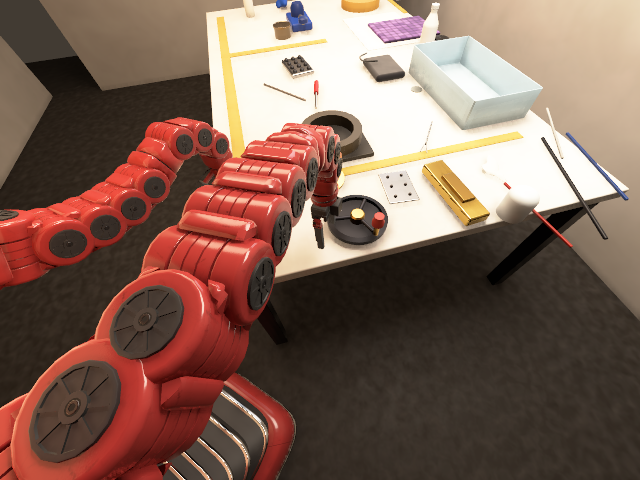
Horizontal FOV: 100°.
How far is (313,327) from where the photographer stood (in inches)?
55.08

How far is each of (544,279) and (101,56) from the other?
4081 millimetres

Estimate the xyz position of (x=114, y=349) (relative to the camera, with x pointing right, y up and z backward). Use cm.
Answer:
(-13.4, -7.1, -17.7)

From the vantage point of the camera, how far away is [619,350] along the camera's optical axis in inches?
50.45

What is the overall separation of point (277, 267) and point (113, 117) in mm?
2862

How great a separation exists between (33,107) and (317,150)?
3.65 metres

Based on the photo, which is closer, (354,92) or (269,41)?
(354,92)

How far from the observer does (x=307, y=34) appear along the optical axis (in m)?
1.65

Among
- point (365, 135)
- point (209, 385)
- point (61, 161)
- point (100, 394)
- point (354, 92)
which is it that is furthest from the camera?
point (61, 161)

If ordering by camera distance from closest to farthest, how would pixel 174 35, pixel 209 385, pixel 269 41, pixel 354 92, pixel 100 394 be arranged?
pixel 100 394 → pixel 209 385 → pixel 354 92 → pixel 269 41 → pixel 174 35

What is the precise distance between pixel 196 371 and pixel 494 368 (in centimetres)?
148.1

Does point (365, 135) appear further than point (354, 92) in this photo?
No

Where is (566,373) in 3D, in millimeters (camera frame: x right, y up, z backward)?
(1124, -609, -1237)

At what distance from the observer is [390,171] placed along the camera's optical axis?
0.96 metres

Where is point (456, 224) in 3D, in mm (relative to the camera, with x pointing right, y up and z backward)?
(412, 47, -820)

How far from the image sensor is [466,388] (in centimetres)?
122.0

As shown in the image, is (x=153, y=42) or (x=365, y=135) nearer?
(x=365, y=135)

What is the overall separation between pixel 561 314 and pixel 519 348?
0.32m

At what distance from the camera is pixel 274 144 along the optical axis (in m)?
0.34

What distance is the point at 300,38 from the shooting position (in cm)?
162.0

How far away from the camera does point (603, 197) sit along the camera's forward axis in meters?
0.87

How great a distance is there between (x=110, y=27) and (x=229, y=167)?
3415 millimetres

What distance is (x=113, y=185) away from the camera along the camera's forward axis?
20.39 inches
